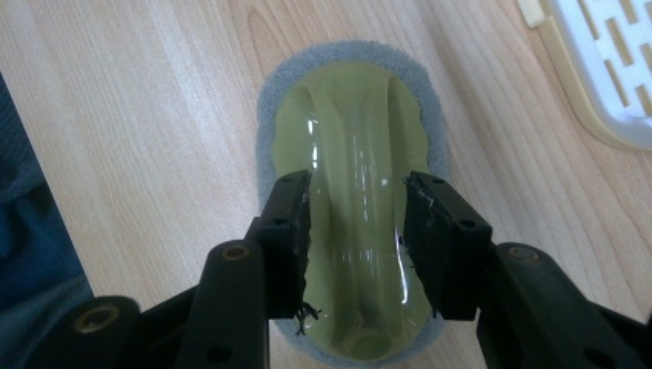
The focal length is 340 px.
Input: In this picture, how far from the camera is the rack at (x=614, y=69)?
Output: About 14.5cm.
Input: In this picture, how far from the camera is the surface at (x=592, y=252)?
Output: About 15.9cm.
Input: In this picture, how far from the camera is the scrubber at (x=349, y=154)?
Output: About 11.5cm.
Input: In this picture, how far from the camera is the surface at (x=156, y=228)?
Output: About 16.1cm.
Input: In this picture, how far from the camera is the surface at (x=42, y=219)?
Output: About 21.2cm.
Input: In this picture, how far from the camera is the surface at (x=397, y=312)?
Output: About 12.1cm.
